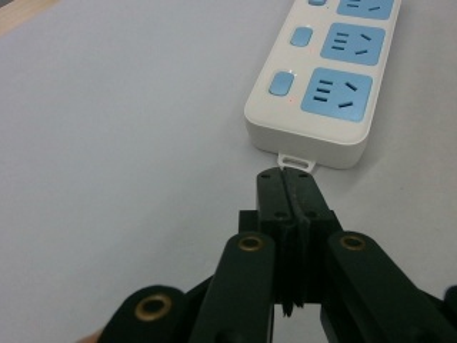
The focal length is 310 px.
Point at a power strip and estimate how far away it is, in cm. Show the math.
Pixel: (313, 97)
Opposite edges: (265, 64), (378, 91)
Size in the image = √((378 - 265)² + (91 - 64)²) = 116 px
True size ≈ 6.9 cm
Distance from the camera = focal length × true size / size in the image = 310 × 6.9 / 116 = 18.4 cm
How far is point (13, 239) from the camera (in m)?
0.19
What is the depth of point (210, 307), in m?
0.05
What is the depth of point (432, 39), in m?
0.23
